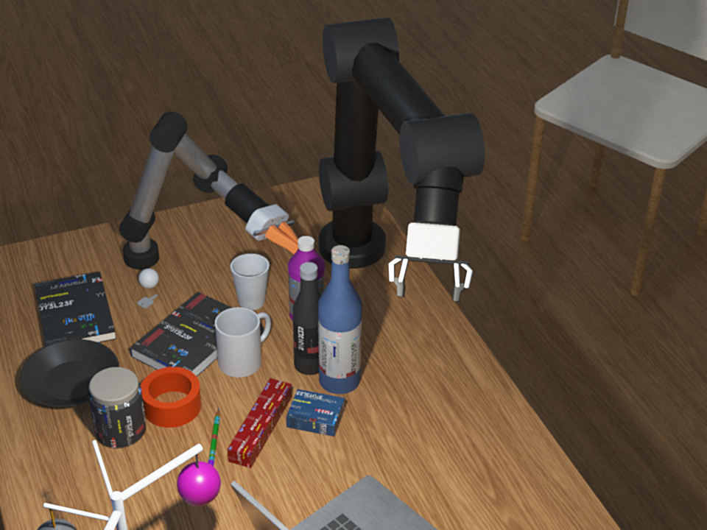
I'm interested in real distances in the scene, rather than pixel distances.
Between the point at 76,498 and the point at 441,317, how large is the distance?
0.783 m

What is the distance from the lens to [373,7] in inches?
189.32

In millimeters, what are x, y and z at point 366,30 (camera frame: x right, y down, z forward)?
(23, -419, 2168)

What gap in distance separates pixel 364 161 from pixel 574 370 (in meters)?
1.123

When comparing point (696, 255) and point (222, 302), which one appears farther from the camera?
point (696, 255)

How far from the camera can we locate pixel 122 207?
3739 millimetres

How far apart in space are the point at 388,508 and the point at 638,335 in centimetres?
152.2

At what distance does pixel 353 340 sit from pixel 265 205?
16.10 inches

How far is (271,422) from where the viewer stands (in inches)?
83.19

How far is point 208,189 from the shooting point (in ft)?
8.068

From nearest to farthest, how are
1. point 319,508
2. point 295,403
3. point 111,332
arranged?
point 319,508, point 295,403, point 111,332

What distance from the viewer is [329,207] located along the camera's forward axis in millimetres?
2414

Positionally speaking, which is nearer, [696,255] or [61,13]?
[696,255]

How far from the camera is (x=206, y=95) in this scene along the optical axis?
14.006 feet

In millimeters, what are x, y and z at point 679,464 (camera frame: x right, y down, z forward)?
(791, 483, 2946)

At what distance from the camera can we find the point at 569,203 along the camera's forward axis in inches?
149.09

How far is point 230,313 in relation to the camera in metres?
2.238

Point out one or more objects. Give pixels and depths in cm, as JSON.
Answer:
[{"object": "mug", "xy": [240, 341], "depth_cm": 218.2}]
